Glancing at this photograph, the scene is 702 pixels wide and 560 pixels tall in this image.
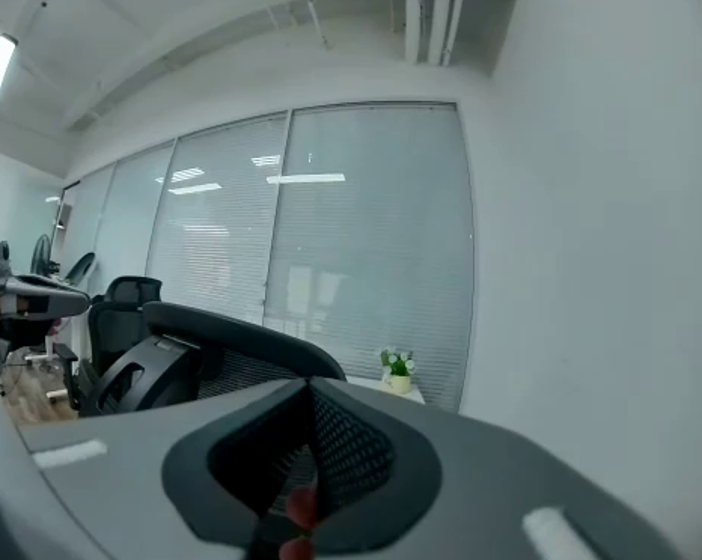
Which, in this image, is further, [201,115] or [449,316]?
[201,115]

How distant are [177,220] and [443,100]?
1.906 meters

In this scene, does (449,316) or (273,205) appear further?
(273,205)

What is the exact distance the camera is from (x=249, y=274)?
46.62 inches

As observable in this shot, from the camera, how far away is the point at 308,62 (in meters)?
1.256

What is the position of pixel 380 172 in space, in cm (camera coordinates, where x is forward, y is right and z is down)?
(114.6, 16.7, -56.5)

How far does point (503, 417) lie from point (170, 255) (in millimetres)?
2173

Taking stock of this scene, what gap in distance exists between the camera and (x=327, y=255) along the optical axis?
114.3 centimetres

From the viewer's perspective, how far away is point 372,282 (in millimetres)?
1107

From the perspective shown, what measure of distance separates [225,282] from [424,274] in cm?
108.0

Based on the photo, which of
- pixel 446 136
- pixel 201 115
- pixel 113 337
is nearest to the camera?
pixel 113 337

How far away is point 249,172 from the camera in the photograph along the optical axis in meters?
1.240

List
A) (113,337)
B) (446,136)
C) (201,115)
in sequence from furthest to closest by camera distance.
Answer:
(201,115) → (446,136) → (113,337)

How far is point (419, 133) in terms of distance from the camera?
113.7cm

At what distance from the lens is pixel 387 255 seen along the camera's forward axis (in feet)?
3.636

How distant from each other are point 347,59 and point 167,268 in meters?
1.949

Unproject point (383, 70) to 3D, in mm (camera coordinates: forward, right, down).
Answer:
(1180, 265, -1361)

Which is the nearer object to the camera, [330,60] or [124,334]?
[124,334]

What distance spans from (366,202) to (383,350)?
0.731 meters

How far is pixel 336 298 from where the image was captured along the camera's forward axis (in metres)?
1.121

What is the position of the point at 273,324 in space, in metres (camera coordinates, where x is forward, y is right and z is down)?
(1.147, -0.405, 0.239)

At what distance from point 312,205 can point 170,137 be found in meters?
1.538

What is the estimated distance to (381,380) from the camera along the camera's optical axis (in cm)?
104.1
